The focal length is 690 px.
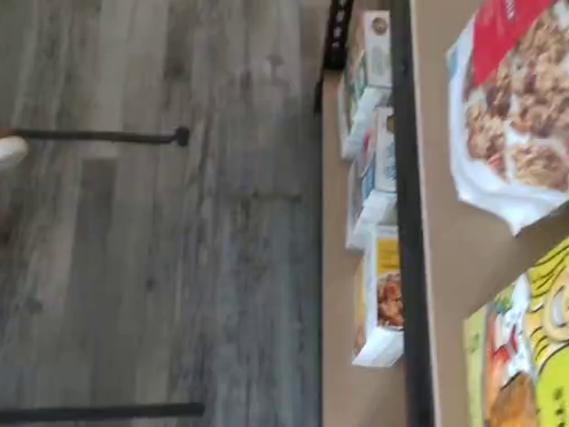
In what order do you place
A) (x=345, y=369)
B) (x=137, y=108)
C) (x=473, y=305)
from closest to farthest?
1. (x=473, y=305)
2. (x=345, y=369)
3. (x=137, y=108)

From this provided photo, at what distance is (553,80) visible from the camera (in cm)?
28.5

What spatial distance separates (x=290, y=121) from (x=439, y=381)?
37.93 inches

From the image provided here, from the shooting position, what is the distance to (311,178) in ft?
3.96

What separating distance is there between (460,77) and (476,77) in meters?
0.02

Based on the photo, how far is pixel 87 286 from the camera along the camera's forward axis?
110.8cm

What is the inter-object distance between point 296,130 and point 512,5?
3.066ft

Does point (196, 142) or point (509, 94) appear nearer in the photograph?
point (509, 94)

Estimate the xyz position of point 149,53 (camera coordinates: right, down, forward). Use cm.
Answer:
(-25.0, -29.6, 131.2)

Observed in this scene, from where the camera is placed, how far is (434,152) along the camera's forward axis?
37.9cm

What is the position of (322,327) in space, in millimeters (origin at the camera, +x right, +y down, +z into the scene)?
(57, 170, 1023)

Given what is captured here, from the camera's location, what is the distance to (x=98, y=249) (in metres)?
1.14

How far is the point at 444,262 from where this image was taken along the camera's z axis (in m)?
0.35

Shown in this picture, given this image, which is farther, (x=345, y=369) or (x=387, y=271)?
(x=345, y=369)

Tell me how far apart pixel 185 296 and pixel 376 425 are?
1.190 ft

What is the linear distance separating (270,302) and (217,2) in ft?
2.03

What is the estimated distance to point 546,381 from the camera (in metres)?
0.24

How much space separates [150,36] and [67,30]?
0.15 metres

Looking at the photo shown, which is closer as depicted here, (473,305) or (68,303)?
(473,305)

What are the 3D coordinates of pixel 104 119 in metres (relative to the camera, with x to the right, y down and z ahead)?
(-0.317, -0.164, 1.245)

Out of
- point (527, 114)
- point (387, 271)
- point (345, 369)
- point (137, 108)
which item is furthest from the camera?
point (137, 108)

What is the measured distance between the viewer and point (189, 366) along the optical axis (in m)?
1.06

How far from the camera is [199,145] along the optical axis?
1228mm
